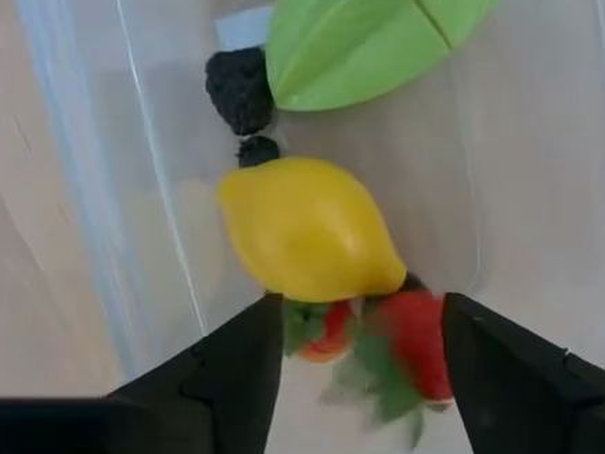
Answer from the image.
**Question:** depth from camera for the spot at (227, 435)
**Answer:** 6.3 cm

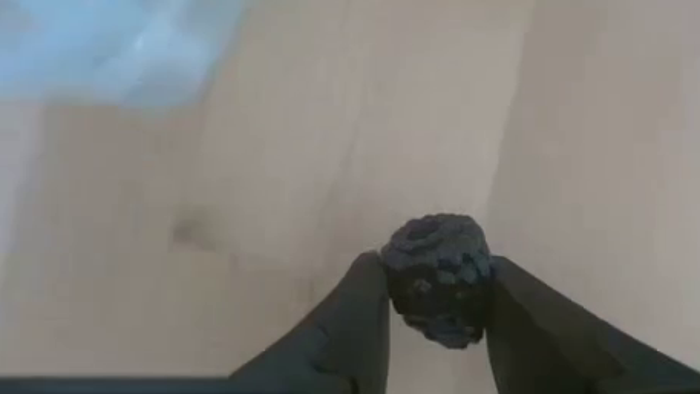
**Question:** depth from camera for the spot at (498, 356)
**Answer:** 8.9 cm

